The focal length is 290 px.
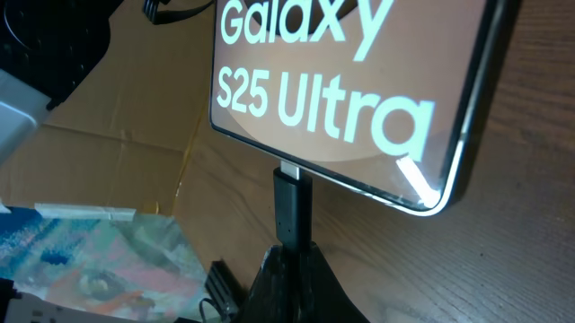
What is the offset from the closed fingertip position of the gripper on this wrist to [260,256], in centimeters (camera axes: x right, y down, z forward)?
(-4.5, 13.9, 43.2)

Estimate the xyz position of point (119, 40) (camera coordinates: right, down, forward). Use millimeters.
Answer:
(-408, -294, 710)

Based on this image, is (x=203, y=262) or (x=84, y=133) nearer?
(x=203, y=262)

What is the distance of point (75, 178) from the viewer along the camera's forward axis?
767 millimetres

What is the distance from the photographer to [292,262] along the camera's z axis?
0.082 meters

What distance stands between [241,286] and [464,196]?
1.397 feet

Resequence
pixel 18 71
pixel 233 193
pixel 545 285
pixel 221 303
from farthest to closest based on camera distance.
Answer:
pixel 233 193, pixel 221 303, pixel 545 285, pixel 18 71

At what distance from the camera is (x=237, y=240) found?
59.6 centimetres

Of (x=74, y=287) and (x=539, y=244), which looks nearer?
(x=539, y=244)

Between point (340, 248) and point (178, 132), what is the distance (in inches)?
25.86

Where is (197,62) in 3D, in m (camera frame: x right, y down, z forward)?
(-0.249, -0.279, 0.827)

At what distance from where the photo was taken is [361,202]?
381mm

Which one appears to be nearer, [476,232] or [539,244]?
[539,244]

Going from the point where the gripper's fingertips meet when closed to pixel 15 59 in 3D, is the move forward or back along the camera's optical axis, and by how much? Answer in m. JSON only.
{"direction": "forward", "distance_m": 0.055}

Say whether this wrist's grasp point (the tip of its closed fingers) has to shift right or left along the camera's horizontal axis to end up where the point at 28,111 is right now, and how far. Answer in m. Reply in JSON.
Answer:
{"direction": "left", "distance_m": 0.144}

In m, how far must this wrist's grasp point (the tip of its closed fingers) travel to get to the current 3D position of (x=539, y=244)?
0.258

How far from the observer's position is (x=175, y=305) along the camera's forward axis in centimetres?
106.5

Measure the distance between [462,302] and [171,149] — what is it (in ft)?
2.674

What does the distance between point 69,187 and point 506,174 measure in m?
0.925

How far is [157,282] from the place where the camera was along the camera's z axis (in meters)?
1.001

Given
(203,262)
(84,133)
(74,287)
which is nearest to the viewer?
(203,262)

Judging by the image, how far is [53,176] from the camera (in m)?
0.737

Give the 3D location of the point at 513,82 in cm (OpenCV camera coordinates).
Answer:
(21.7, -7.5, 27.4)

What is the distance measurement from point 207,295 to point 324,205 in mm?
352

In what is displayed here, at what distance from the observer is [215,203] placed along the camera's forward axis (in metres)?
0.702

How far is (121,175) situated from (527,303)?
35.28 inches

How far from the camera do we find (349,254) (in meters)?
0.382
